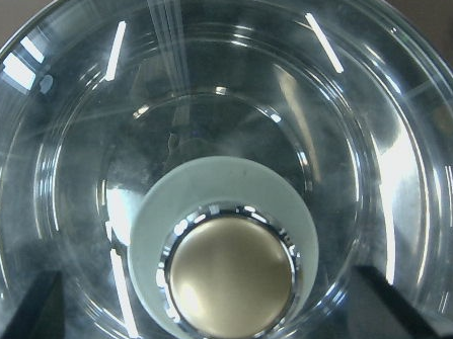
What is the distance between the camera and the gold knob?
Options: 8in | 6in
6in
Does the gold knob measure less than 3.6in from side to side?
Options: Yes | No
Yes
